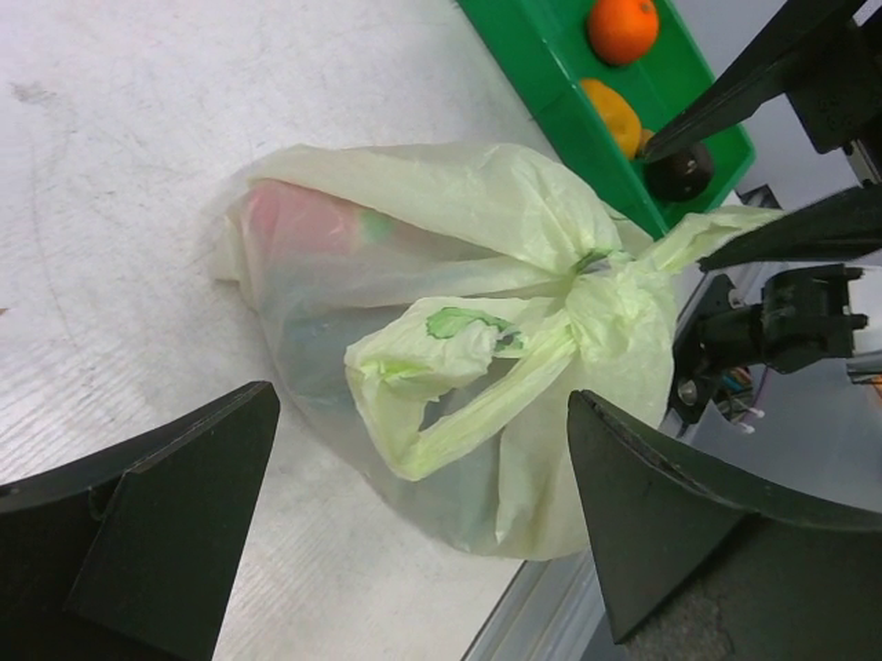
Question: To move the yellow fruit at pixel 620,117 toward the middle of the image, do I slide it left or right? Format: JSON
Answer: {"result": "left"}

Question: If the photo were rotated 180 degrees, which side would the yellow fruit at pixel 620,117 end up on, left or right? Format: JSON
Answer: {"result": "left"}

